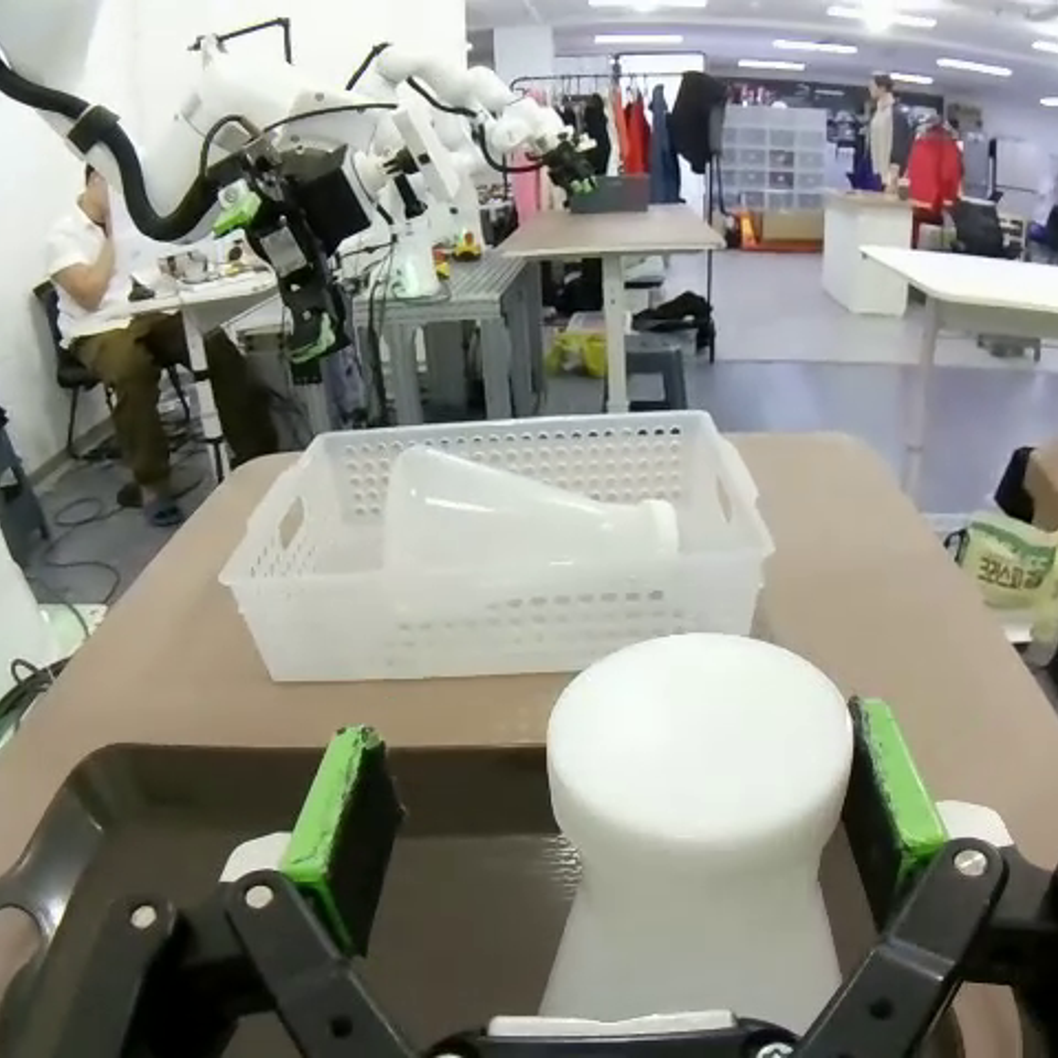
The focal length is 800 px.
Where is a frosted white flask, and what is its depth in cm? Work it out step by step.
Pixel: (455, 512)
Endpoints: (386, 506), (671, 506)
Apparent size = 671 - 386 = 285 px
Physical size ≈ 16.4 cm
Distance = focal length × physical size / apparent size = 800 × 16.4 / 285 = 46.0 cm
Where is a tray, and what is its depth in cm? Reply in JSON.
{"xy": [146, 816], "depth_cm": 32.6}
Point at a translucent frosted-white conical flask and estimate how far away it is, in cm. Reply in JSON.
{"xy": [699, 750], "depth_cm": 11.5}
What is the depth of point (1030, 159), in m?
5.13
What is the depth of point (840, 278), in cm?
492.0
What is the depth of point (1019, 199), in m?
5.30
